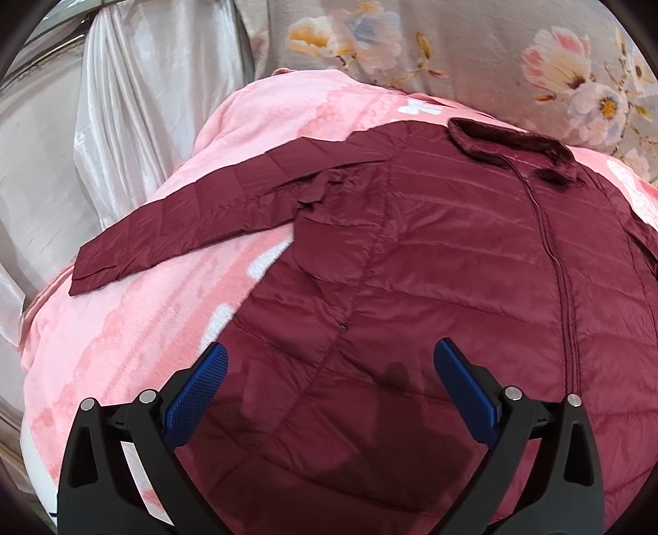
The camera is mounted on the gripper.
In this image, which is closer: the spot at x=252, y=213 or the spot at x=488, y=377?
A. the spot at x=488, y=377
B. the spot at x=252, y=213
=> A
Is the spot at x=125, y=256 at a shallower depth than the spot at x=281, y=433?
A. No
B. Yes
=> A
How far is the spot at x=383, y=201 away from the spot at x=281, y=433?
A. 21.5 cm
B. 11.7 cm
=> A
Depth-wise, how much farther is the spot at x=383, y=201 than the spot at x=400, y=277?
A. 6.4 cm
B. 10.5 cm
=> A
